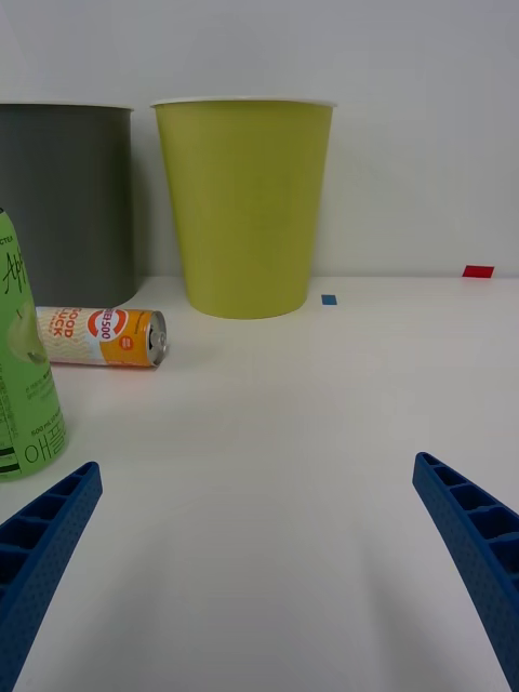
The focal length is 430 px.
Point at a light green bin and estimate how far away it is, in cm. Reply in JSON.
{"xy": [245, 198], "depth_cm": 43.8}
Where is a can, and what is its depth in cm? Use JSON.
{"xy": [64, 335], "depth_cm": 38.1}
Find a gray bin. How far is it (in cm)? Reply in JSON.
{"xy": [67, 188], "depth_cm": 45.4}
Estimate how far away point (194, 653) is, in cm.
18.2
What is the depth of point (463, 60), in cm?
52.2
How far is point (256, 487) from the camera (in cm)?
26.9
